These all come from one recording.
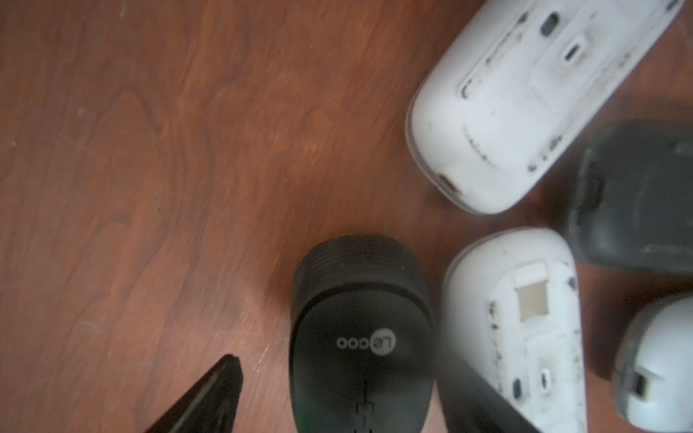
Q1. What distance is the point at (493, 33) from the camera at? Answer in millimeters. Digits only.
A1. 78

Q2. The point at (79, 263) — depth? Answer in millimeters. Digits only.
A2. 111

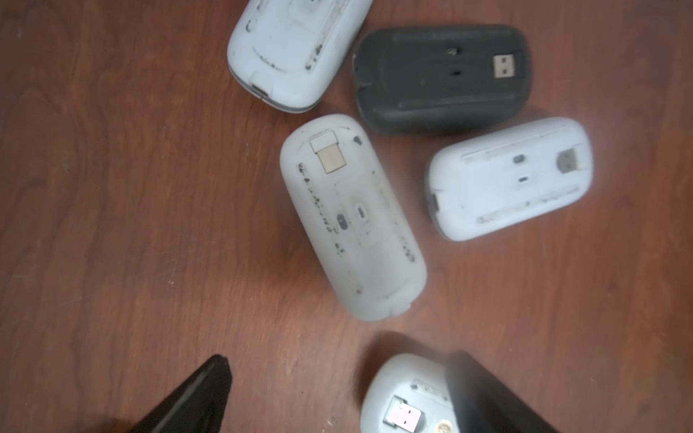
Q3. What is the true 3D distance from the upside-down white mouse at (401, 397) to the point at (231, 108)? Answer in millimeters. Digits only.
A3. 189

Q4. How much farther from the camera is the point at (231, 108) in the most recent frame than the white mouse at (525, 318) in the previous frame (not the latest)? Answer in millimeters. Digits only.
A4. 59

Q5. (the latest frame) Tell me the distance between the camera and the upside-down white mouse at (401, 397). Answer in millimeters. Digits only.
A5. 137

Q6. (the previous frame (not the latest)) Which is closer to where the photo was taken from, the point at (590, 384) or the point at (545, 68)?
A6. point at (545, 68)

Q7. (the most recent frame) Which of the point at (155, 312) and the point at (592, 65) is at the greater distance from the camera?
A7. point at (592, 65)

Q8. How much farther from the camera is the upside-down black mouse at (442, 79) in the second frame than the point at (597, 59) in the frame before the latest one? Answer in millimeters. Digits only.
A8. 54

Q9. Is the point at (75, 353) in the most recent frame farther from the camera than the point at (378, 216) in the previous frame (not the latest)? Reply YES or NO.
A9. YES

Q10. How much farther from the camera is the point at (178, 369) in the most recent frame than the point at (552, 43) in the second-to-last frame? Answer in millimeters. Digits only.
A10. 69

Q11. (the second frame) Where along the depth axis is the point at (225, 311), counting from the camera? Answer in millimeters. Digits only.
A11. 150

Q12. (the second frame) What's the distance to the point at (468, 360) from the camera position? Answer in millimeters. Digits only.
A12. 86

